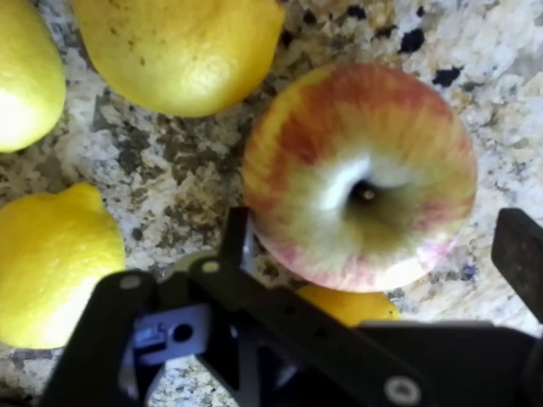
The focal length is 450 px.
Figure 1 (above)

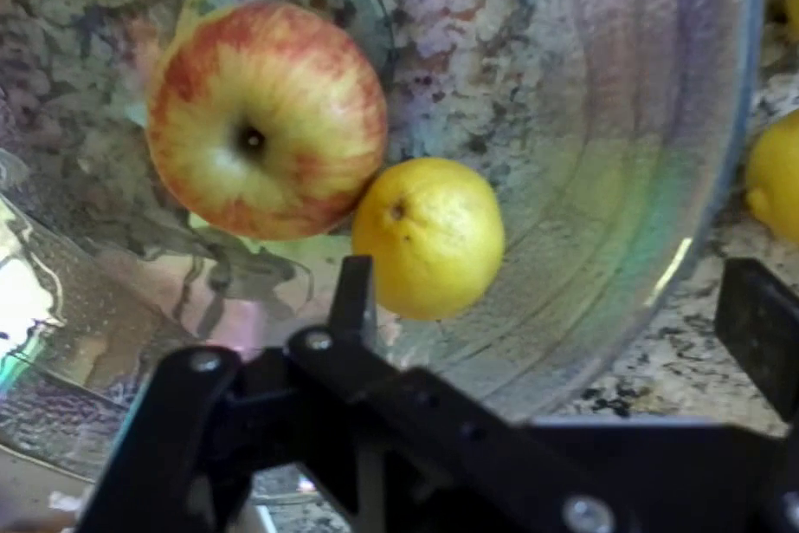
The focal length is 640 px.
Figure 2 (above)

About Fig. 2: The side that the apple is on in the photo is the left.
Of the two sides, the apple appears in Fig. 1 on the right.
